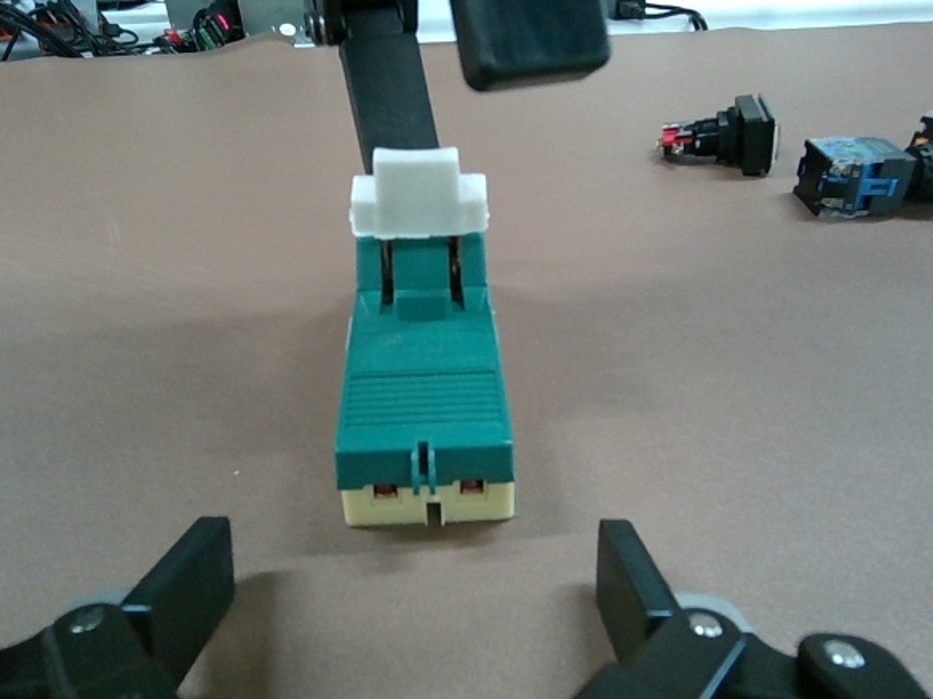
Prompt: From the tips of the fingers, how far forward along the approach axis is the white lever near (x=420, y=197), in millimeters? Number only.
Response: 28

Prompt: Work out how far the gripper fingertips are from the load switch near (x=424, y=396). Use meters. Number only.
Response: 0.044

